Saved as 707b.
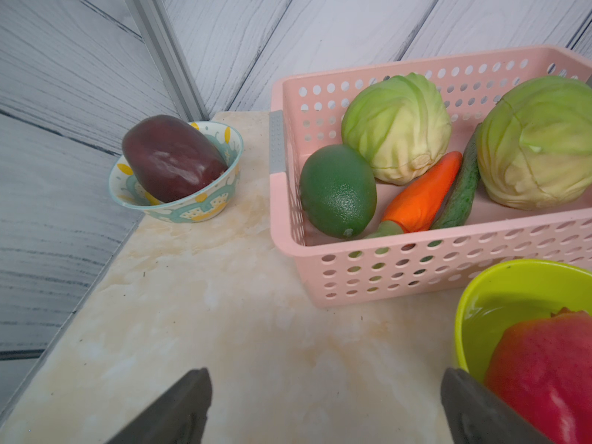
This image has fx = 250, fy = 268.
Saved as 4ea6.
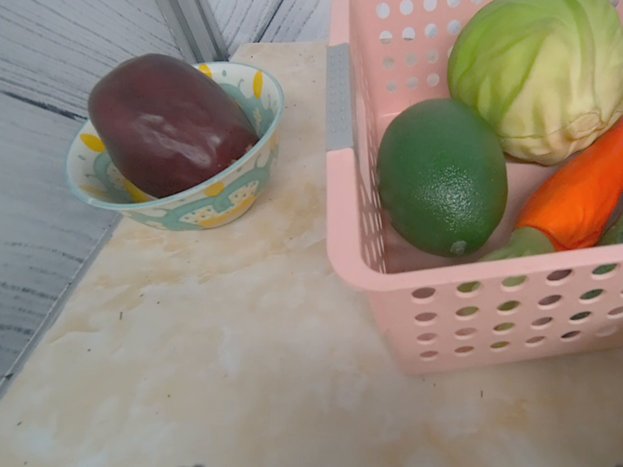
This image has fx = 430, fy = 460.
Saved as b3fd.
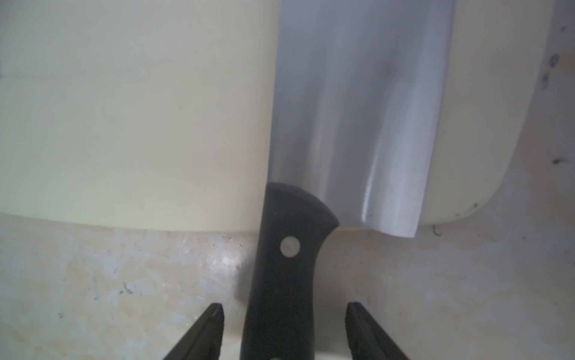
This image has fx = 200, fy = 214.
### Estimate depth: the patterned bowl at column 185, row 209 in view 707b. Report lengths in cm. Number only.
21.0

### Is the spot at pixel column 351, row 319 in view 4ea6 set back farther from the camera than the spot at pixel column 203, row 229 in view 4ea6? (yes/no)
no

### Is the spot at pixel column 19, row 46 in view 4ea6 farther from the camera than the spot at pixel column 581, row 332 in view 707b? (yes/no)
yes

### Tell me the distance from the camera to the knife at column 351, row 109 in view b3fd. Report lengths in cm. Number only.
8.5

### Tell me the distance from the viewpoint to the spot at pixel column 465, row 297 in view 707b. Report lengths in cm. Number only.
12.4

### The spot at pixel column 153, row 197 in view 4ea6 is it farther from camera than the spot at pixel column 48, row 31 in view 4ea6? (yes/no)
no

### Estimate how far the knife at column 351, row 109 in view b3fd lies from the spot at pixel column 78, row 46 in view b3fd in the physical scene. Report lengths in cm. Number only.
13.3

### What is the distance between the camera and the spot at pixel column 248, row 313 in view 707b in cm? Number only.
18.8

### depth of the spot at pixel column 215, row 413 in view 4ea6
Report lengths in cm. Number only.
19.7

